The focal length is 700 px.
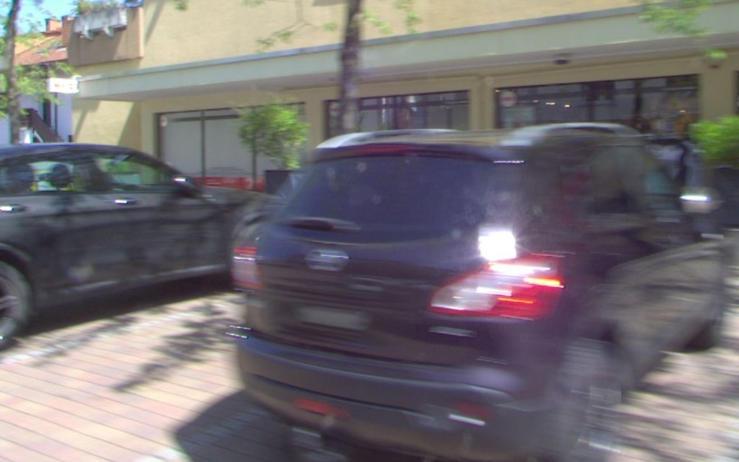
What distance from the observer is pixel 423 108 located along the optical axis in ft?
50.9

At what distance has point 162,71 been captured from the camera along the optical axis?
54.3 ft

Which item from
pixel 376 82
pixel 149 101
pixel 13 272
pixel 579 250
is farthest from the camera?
pixel 149 101

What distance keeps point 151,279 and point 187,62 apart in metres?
13.5

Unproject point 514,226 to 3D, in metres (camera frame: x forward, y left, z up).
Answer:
(2.81, -0.59, 0.02)

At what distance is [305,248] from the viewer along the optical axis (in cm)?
306

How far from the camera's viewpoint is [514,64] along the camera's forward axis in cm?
1250

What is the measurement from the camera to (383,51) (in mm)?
12682

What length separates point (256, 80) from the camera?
14851mm

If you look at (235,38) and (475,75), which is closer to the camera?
(475,75)

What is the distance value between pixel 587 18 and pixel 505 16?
11.1ft

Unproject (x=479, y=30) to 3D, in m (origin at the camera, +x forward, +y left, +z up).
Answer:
(13.78, -2.23, 3.89)

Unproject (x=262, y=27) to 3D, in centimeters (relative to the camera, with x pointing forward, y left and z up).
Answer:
(1744, 264, 488)

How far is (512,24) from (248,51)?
8678 mm

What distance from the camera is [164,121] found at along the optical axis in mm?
20331

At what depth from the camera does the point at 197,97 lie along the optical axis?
19119 mm

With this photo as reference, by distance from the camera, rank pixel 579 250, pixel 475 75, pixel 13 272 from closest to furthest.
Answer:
pixel 579 250 → pixel 13 272 → pixel 475 75

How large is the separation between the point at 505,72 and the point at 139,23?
11.8m

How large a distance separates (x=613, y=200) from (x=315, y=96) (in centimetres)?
1351

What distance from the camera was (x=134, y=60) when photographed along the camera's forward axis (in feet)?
68.0

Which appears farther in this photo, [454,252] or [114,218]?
[114,218]

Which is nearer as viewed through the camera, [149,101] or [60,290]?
[60,290]

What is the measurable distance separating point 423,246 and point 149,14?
19.5 metres
